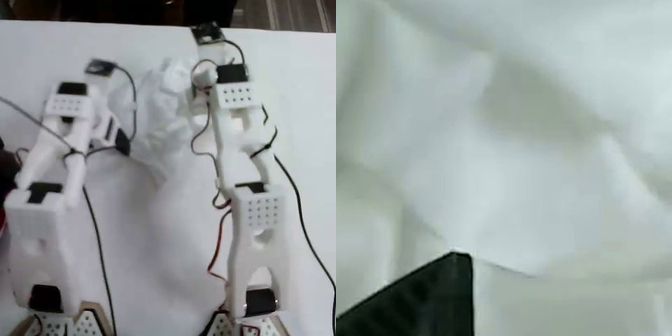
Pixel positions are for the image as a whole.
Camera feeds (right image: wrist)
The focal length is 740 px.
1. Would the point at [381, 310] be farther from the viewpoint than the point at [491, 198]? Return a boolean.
false
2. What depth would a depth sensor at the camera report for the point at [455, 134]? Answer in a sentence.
The distance between the lens and the point at [455, 134] is 17.6cm.
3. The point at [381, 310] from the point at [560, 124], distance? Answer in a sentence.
A string stretched from the point at [381, 310] to the point at [560, 124] would measure 7.6cm.
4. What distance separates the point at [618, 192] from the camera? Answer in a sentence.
The point at [618, 192] has a depth from the camera of 17.8cm.
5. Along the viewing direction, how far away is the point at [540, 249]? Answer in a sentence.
The estimated depth of the point at [540, 249] from the camera is 17.9cm.
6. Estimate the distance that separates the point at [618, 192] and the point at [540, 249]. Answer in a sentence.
Taking depth into account, the point at [618, 192] and the point at [540, 249] are 2.3cm apart.
